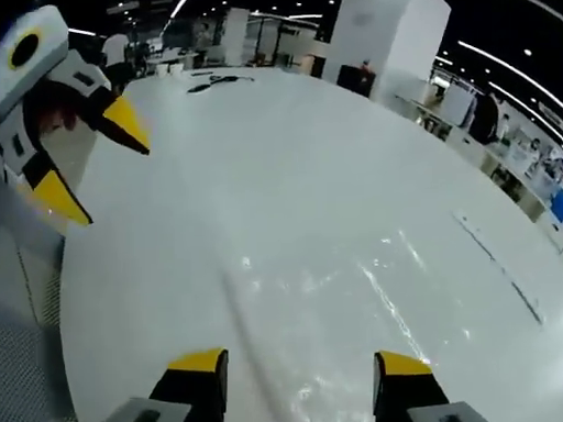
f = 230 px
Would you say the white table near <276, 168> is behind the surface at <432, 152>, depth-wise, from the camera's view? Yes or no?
no

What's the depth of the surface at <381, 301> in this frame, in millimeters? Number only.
195

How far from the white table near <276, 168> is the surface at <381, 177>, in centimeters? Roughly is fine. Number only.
19

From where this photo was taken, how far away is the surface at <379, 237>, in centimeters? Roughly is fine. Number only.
26

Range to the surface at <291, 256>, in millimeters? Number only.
224

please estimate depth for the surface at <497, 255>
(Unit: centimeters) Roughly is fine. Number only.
28

